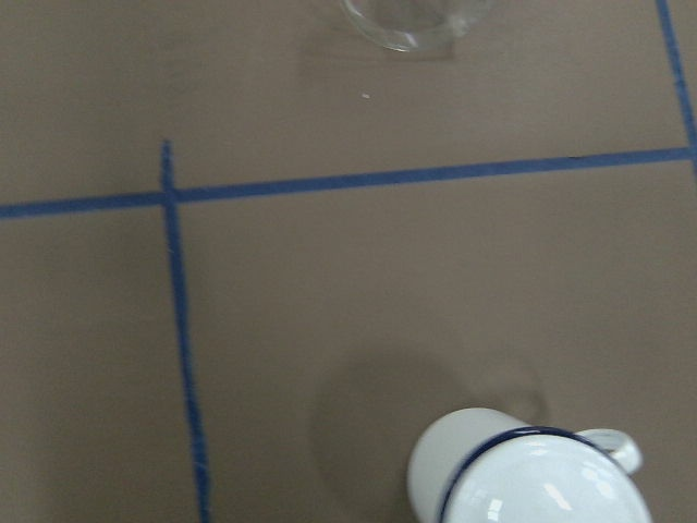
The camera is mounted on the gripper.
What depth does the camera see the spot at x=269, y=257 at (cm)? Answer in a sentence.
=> The camera is separated from the spot at x=269, y=257 by 37.2 centimeters.
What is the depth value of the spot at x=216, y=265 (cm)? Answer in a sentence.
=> The spot at x=216, y=265 is at a depth of 37.0 centimeters.
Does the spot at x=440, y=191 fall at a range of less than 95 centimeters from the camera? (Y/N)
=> Y.
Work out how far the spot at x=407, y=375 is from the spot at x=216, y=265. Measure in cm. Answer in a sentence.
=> The spot at x=216, y=265 lies at a distance from the spot at x=407, y=375 of about 16.1 centimeters.
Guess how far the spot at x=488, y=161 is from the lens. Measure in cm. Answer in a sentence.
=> The camera is separated from the spot at x=488, y=161 by 38.7 centimeters.
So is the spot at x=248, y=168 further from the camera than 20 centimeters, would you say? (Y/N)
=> Y.
